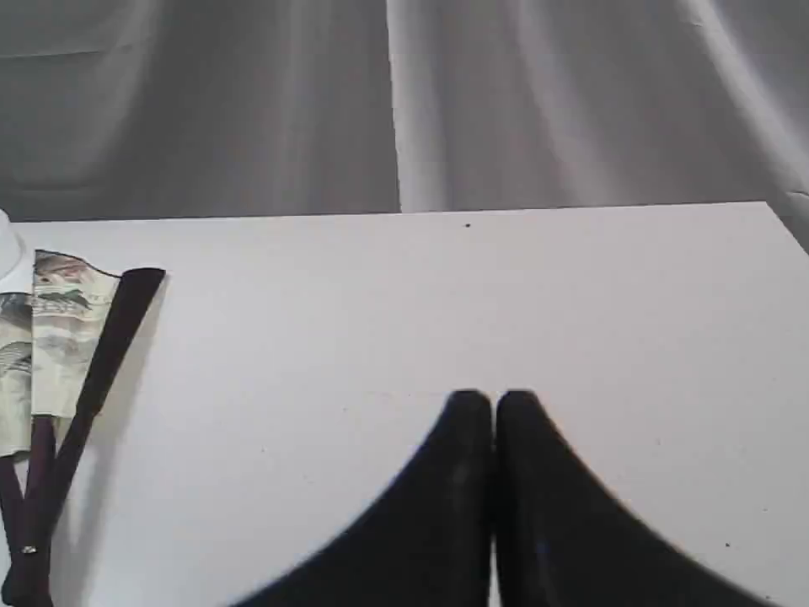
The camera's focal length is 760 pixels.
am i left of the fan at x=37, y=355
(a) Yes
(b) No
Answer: (b) No
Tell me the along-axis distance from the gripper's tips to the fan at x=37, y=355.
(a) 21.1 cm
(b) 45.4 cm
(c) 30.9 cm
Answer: (c) 30.9 cm
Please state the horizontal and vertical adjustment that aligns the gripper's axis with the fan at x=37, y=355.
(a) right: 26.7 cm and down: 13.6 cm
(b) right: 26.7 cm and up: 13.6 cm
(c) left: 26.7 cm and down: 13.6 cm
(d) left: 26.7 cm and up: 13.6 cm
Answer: (c) left: 26.7 cm and down: 13.6 cm
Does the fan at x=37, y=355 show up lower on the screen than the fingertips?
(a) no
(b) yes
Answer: (a) no
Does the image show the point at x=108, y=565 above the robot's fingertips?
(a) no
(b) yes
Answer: (a) no
